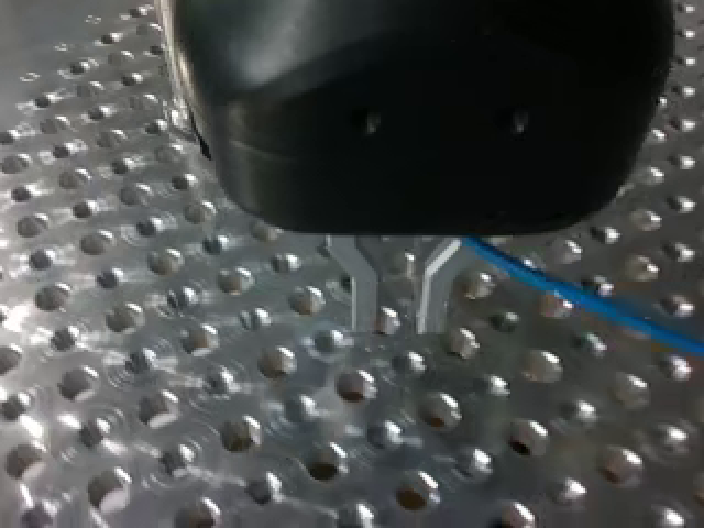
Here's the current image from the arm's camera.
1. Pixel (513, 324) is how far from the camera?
33.5 centimeters
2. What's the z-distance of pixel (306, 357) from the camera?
32.3 centimeters
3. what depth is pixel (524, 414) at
30.3 centimeters
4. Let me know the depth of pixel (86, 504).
27.7 centimeters
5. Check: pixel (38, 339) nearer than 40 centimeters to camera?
yes
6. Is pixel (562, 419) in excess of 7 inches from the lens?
yes
